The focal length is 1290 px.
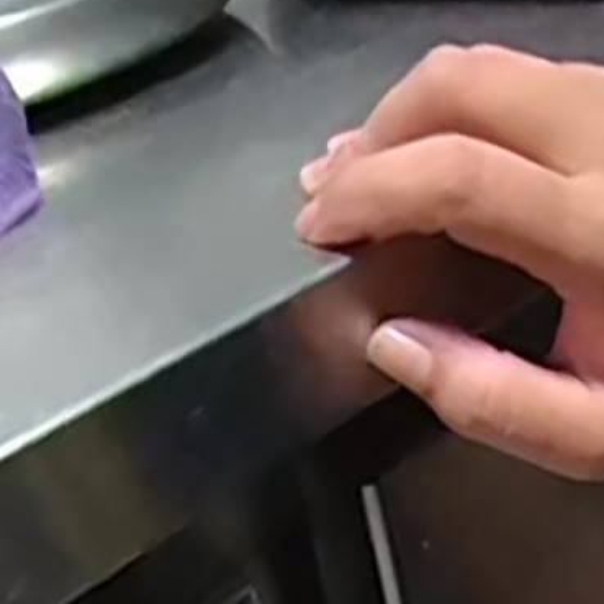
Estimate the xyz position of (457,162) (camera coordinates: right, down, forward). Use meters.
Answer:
(0.034, -0.031, 0.282)

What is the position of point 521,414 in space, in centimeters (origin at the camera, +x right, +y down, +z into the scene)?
(5.2, 2.7, 30.1)

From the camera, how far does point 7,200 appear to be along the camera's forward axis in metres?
0.359

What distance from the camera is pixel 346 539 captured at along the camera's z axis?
37.3 centimetres

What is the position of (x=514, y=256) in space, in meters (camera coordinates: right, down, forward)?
(0.048, -0.010, 0.290)

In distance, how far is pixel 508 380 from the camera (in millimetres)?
301

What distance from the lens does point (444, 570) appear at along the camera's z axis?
71.3 centimetres

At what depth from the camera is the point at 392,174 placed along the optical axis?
0.945ft

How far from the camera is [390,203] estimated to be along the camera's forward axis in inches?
11.33

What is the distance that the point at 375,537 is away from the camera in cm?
35.9

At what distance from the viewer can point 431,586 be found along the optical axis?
70.8 centimetres

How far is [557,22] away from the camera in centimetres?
42.9
